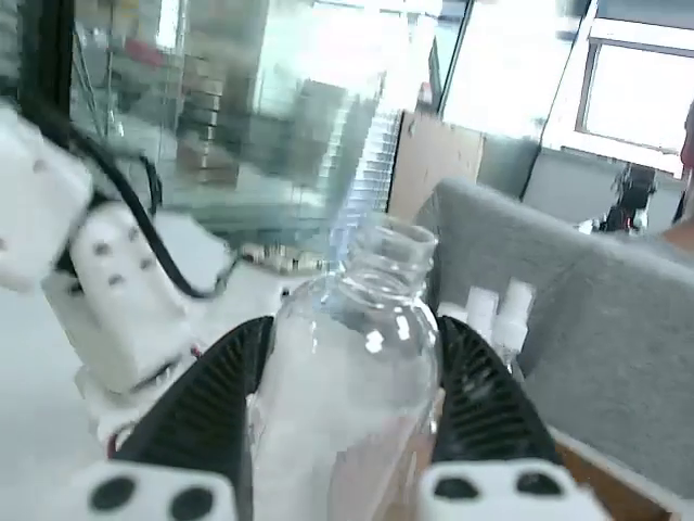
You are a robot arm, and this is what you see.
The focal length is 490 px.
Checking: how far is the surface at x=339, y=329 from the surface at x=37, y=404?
Looks like 31.2 centimetres.
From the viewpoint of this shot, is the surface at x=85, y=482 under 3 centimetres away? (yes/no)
no
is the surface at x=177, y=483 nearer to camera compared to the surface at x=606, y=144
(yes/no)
yes
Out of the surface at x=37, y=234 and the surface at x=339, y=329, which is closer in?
The surface at x=339, y=329 is closer to the camera.
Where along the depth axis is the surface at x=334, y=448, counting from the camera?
Around 11.7 centimetres.
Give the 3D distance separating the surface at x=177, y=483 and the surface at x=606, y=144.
About 275.8 centimetres, straight-line.
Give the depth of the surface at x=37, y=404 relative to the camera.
Its depth is about 32.8 centimetres.
